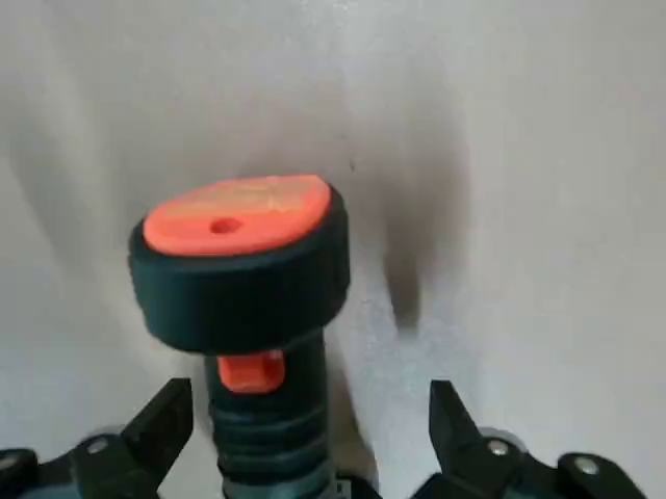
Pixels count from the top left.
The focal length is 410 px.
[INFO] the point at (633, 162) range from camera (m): 0.144
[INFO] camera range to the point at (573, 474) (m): 0.090
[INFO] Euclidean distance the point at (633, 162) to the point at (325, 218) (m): 0.120
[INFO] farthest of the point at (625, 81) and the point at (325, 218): point at (625, 81)
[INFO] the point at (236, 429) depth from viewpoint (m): 0.118
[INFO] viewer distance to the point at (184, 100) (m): 0.134
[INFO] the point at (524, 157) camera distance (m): 0.143
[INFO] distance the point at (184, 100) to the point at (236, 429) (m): 0.107
